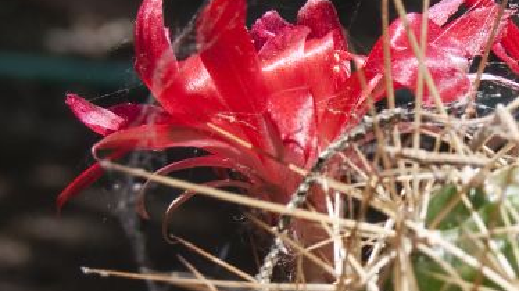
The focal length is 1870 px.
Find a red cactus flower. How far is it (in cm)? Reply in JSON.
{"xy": [269, 87], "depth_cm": 19.5}
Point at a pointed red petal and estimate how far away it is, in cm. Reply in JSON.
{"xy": [231, 53], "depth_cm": 19.2}
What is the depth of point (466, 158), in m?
0.181
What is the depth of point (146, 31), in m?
0.197
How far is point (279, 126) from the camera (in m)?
0.197
